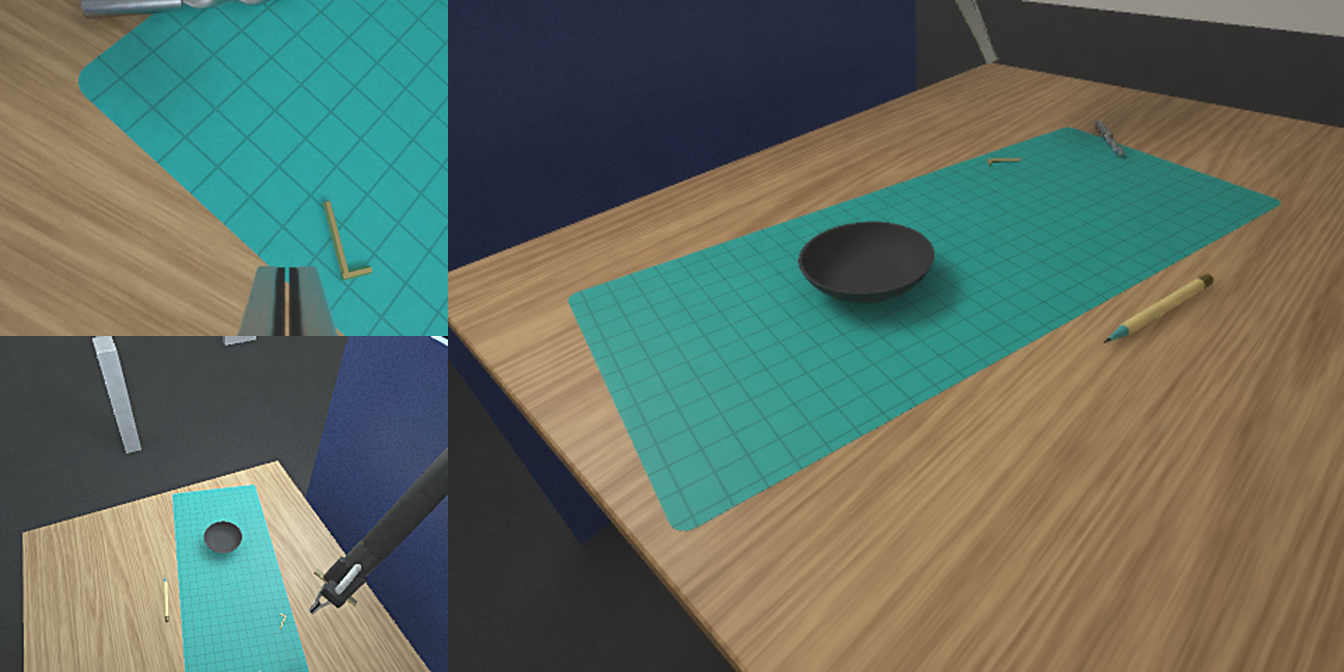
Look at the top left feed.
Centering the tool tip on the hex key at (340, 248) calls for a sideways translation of 2.7 cm to the right.
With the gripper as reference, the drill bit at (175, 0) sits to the left.
